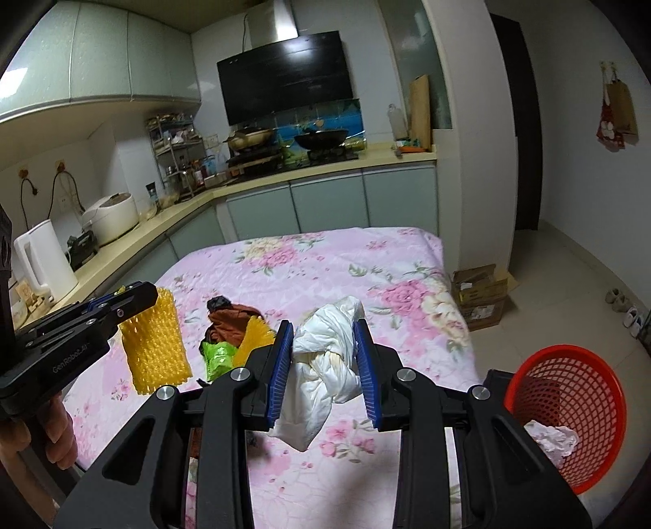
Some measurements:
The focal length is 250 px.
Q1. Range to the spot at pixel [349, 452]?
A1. 17.6 cm

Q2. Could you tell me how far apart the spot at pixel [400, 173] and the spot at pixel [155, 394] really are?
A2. 124.6 cm

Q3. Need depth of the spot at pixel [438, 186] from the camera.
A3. 112.9 cm

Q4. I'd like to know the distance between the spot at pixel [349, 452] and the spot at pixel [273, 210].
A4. 120.1 cm

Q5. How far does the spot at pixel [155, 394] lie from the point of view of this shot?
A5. 6.0 cm

